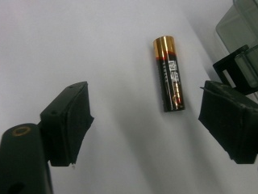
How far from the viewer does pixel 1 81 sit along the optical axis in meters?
0.131

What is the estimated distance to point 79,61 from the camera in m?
0.129

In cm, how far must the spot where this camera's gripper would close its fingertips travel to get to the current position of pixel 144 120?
1.2

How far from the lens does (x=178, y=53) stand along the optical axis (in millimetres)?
125

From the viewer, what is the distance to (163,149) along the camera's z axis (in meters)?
0.119

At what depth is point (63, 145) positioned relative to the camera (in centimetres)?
7.0

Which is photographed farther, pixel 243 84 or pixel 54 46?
pixel 54 46

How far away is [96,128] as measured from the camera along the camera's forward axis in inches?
4.85

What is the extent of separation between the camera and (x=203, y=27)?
126 mm

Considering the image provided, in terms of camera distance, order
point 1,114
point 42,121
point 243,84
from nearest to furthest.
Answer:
point 42,121
point 243,84
point 1,114

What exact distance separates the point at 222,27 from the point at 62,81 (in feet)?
0.385

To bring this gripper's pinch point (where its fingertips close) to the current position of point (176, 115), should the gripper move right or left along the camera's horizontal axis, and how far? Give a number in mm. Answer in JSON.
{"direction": "right", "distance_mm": 21}

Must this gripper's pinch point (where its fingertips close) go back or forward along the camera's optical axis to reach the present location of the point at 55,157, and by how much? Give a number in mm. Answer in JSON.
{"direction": "back", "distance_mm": 40}

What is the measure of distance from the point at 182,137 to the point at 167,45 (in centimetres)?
6.3

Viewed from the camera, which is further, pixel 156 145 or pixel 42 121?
pixel 156 145

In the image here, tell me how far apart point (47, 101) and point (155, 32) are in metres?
0.093

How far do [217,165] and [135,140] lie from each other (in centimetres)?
5.7

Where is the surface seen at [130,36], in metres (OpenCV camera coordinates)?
(0.001, -0.045, 0.129)

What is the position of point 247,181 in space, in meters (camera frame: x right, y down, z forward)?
(0.079, 0.056, 0.113)

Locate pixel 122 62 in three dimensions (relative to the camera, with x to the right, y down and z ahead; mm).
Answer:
(-5, -25, 127)

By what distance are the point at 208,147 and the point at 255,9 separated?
0.084 meters

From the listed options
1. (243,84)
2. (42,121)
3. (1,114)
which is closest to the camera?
(42,121)

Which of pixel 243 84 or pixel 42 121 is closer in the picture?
pixel 42 121

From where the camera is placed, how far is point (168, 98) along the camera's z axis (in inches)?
4.39

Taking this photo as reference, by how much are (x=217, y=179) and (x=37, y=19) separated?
17.3 centimetres

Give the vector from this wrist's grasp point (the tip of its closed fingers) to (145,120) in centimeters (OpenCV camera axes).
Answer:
(0.0, 0.7, 0.9)

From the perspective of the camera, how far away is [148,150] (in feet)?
0.391
